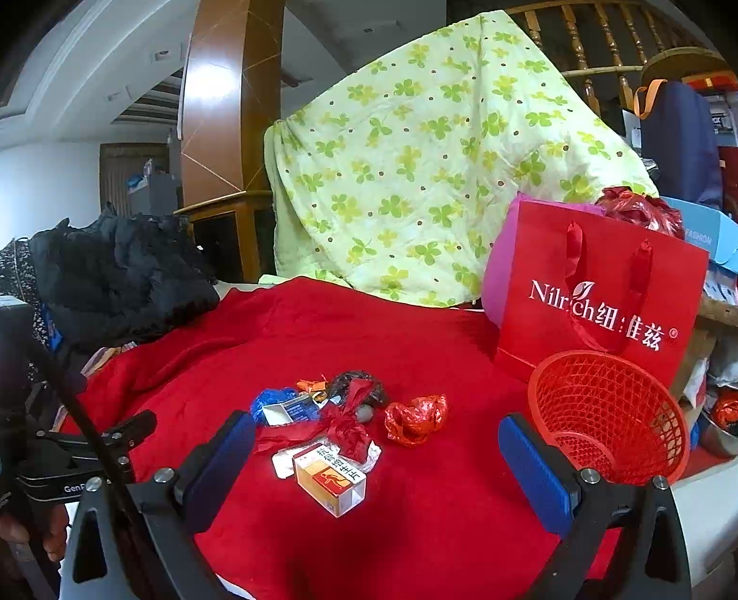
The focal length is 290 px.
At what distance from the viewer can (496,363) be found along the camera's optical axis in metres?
0.544

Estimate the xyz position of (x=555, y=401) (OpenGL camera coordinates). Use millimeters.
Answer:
(268, -139, -338)

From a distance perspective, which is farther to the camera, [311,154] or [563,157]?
[311,154]

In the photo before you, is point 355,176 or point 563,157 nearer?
point 563,157

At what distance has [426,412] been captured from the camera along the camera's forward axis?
1.283 feet

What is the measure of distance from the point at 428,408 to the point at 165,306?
71.9 centimetres

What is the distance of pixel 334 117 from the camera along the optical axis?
110.7 cm

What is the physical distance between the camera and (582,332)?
1.234ft

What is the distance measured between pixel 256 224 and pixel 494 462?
3.969ft

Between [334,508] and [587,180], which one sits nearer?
[334,508]

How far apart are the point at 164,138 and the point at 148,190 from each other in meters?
1.192

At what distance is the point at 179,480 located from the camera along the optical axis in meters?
0.058

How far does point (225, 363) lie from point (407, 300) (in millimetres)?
640

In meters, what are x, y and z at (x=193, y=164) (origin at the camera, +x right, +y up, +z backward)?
(-0.804, 0.642, -1.068)

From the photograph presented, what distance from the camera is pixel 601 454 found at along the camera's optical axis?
11.42 inches

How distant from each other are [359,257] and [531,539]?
100.4 centimetres

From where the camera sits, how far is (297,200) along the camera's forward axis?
1127 millimetres

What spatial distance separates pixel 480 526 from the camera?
243mm

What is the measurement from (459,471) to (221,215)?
1.247 metres

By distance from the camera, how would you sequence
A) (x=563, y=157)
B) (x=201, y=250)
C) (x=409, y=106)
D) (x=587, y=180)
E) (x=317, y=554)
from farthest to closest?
(x=201, y=250) > (x=409, y=106) > (x=563, y=157) > (x=587, y=180) > (x=317, y=554)

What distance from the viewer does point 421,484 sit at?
31.4cm

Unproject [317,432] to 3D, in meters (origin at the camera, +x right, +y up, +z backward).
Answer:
(-0.063, -0.156, -0.319)

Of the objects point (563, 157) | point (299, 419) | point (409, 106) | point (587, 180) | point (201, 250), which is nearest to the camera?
point (299, 419)
